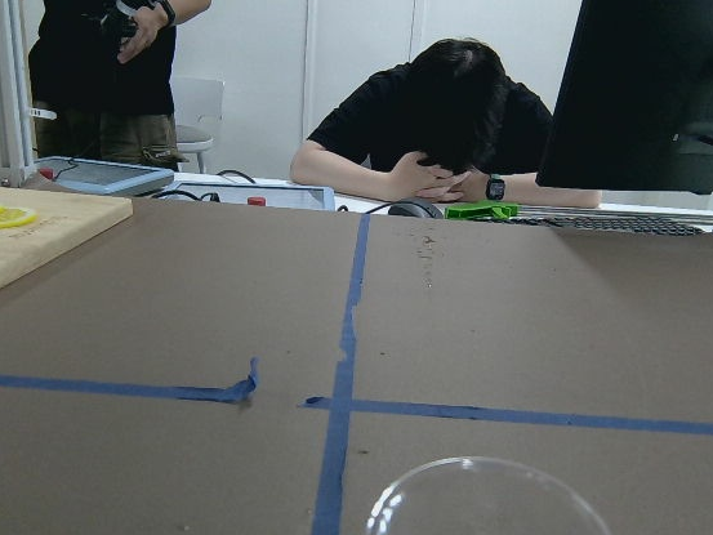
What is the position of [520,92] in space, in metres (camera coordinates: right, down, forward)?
(0.371, -0.398, 1.342)

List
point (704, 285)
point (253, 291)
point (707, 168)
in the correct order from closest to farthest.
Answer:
point (253, 291) → point (704, 285) → point (707, 168)

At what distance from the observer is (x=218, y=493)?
23.3 centimetres

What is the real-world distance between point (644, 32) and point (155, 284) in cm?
59.3

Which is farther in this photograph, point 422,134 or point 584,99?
point 422,134

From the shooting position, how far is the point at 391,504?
0.23m

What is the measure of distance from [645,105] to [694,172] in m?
0.14

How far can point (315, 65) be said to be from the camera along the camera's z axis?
242.4cm

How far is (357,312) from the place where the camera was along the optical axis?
1.340 ft

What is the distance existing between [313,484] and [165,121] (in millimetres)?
1605

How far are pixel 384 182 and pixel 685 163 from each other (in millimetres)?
587

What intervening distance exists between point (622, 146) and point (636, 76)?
8.3cm

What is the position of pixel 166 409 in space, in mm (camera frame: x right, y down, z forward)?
(-90, 67, 286)

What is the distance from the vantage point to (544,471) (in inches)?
10.11

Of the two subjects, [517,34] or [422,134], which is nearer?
[422,134]

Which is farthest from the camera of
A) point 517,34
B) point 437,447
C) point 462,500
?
point 517,34

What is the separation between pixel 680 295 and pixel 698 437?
0.23 m

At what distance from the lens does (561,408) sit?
307 mm

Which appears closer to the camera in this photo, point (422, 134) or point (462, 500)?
point (462, 500)

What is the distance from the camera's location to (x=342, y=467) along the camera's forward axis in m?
0.25

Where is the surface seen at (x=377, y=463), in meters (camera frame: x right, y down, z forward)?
(0.009, 0.084, 0.255)

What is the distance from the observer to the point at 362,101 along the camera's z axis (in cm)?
132.5

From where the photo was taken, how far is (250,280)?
454 millimetres
